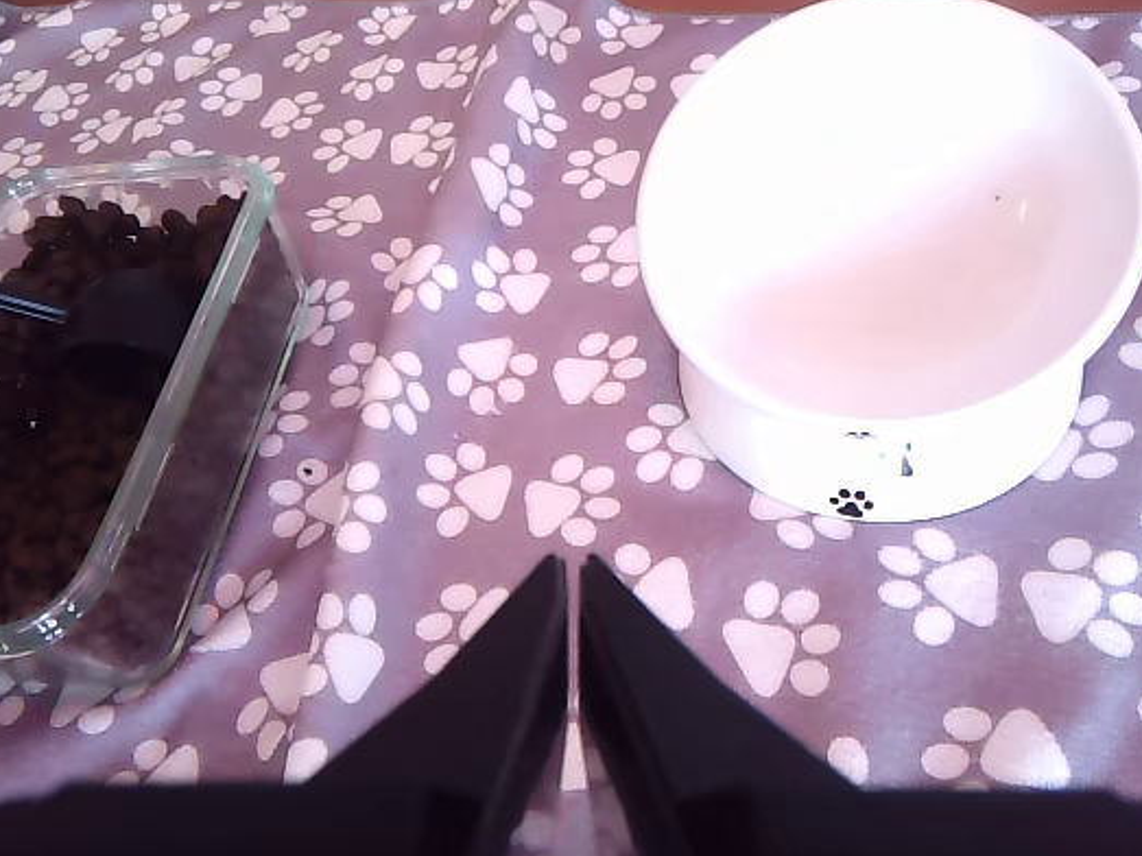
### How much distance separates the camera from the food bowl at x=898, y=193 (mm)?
299mm

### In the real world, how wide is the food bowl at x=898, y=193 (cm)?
12.8cm

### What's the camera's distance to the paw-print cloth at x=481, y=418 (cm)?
34.2cm

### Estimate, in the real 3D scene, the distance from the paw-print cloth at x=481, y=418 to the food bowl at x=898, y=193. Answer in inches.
6.0in

